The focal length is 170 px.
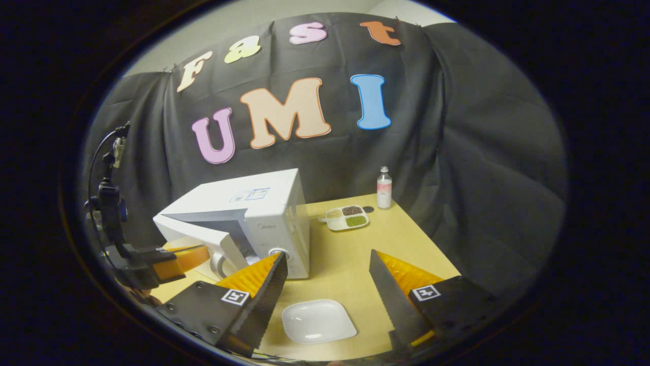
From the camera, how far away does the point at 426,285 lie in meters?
0.07

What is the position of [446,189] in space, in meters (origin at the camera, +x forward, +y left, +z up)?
(0.716, -0.678, -0.011)

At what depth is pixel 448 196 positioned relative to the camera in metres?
0.72

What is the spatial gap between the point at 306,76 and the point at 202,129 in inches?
23.42

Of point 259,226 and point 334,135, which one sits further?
point 334,135

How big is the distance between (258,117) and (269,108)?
65 millimetres

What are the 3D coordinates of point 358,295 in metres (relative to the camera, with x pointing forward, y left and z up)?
(0.296, -0.080, -0.289)

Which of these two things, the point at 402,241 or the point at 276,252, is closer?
the point at 276,252

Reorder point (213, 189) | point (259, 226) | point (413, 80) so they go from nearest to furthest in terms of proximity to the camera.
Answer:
point (259, 226), point (213, 189), point (413, 80)

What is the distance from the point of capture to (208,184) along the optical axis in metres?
0.52

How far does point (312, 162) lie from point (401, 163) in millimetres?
426

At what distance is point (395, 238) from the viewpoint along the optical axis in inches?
18.35

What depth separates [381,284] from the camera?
10.1 cm

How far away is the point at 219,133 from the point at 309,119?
0.45 metres

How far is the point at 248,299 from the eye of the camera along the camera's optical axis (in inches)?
2.42

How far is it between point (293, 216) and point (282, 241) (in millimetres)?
69

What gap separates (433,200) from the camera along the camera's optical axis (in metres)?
0.77

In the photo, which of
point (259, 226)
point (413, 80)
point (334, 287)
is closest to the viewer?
point (259, 226)

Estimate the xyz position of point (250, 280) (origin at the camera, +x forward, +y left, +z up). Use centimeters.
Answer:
(8.7, 5.2, -7.3)

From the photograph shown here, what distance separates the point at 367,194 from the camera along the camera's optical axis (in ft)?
2.55

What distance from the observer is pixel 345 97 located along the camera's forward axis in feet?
1.90

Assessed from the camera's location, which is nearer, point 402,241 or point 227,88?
point 402,241

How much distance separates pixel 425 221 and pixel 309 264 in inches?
30.17
